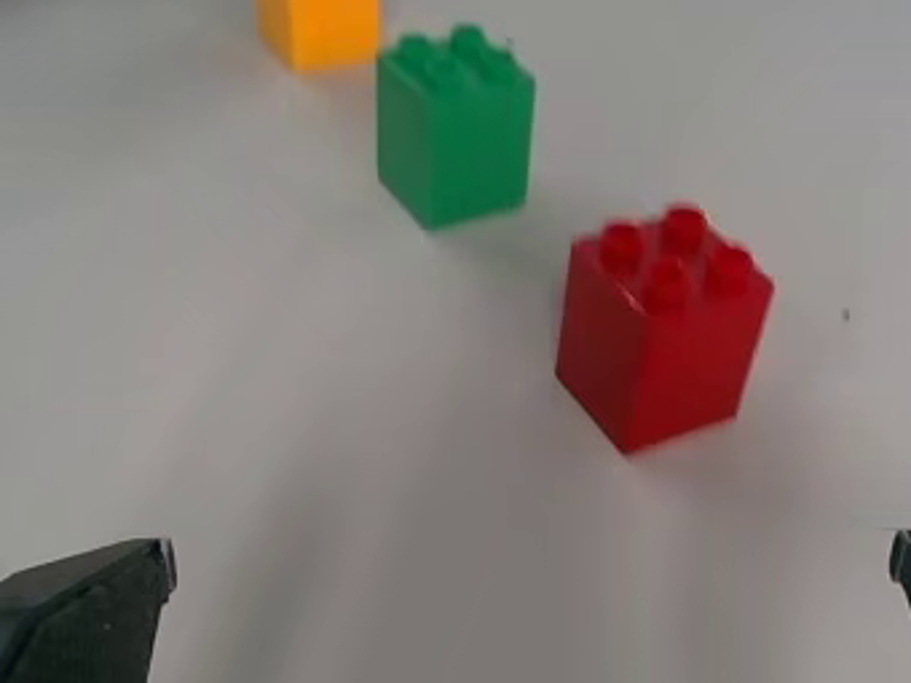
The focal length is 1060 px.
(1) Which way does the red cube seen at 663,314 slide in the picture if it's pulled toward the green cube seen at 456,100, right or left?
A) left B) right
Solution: A
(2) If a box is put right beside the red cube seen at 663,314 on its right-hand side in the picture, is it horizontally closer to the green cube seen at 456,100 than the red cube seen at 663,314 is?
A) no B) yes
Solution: A
